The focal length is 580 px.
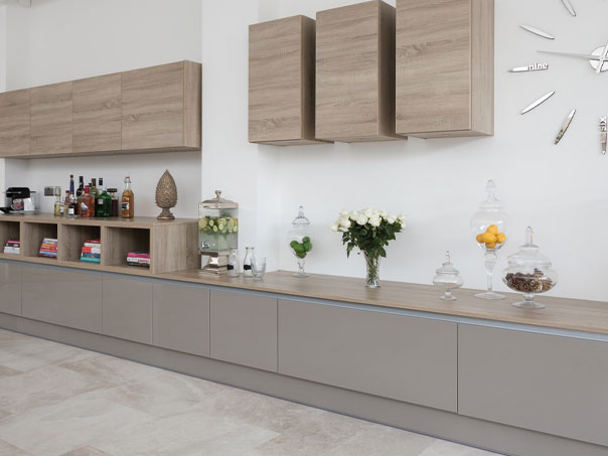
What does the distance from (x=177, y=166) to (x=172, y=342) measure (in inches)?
57.9

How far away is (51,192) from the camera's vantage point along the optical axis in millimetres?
5461

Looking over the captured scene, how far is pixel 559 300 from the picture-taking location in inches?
114

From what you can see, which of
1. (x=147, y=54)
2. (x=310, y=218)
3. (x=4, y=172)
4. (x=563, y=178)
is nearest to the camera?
(x=563, y=178)

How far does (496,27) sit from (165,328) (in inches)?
105

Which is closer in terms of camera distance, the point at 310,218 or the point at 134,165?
the point at 310,218

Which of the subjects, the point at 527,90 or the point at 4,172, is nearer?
the point at 527,90

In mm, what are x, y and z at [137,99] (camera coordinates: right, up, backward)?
(-1207, 934, -4203)

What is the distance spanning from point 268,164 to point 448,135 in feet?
4.14

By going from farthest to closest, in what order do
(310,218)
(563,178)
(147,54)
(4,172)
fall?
(4,172), (147,54), (310,218), (563,178)

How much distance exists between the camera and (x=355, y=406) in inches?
118

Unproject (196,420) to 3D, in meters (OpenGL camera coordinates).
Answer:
(-0.55, -0.98, -2.96)

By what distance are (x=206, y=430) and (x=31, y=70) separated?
14.2 ft

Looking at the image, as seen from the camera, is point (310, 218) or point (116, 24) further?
point (116, 24)

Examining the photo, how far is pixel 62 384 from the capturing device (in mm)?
3498

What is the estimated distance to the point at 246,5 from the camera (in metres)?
3.80

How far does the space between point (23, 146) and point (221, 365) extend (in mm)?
2936

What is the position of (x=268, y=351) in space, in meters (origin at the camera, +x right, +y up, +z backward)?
(-0.20, -0.69, -3.25)

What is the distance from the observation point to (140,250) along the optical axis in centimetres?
437

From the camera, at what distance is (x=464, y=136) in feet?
10.5

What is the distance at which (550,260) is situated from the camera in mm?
2869

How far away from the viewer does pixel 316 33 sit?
11.0 feet

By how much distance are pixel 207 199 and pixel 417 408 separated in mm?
1999
